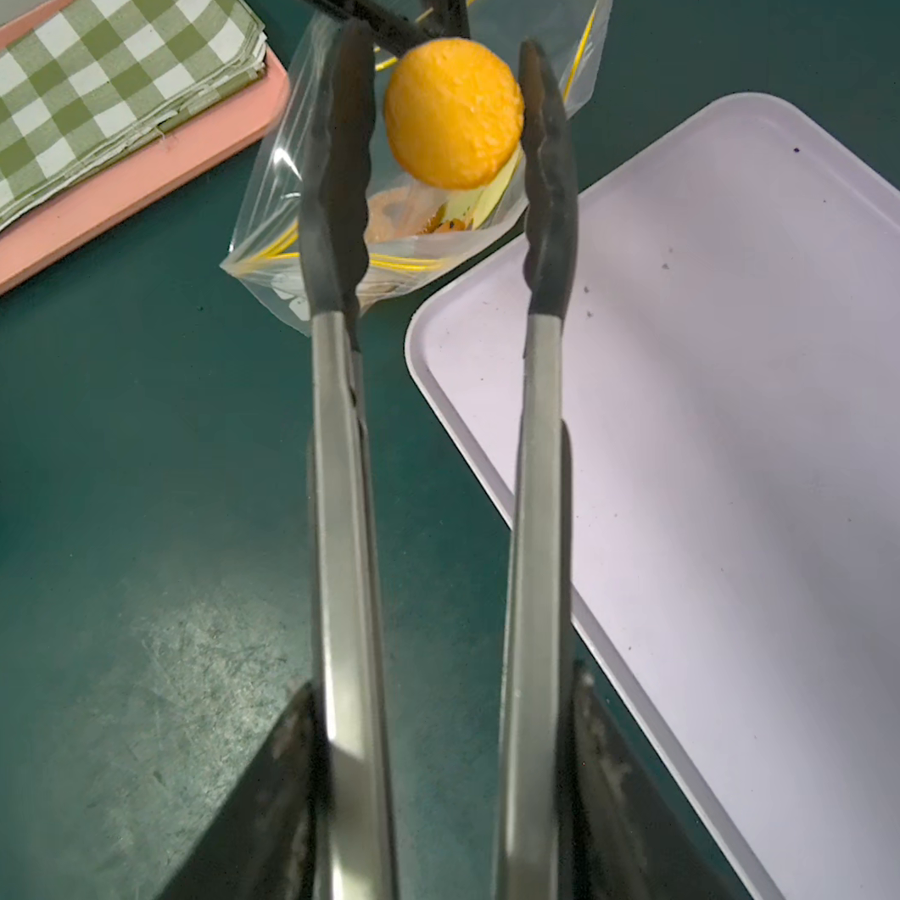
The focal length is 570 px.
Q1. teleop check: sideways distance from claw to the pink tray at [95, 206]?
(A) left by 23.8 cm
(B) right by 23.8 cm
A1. (A)

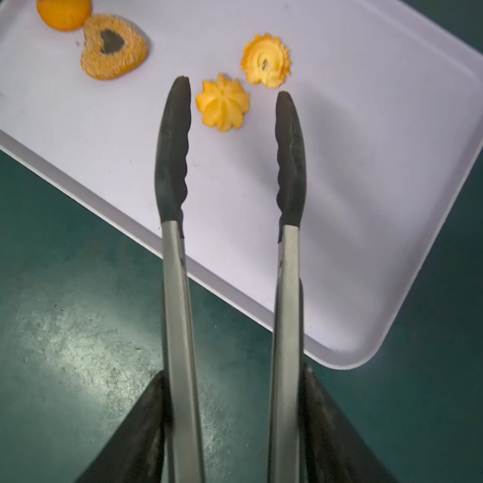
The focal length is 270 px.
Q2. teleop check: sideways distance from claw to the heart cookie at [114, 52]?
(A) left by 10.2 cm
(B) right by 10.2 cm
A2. (A)

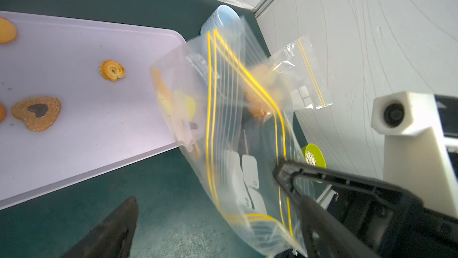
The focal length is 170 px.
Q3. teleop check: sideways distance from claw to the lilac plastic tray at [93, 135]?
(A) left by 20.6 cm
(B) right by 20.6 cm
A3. (A)

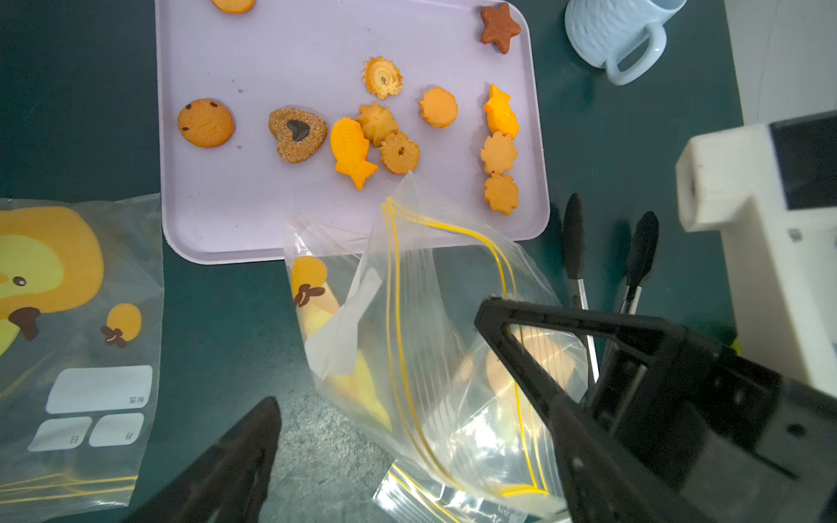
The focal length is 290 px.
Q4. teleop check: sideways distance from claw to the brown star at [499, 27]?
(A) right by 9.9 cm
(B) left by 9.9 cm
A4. (A)

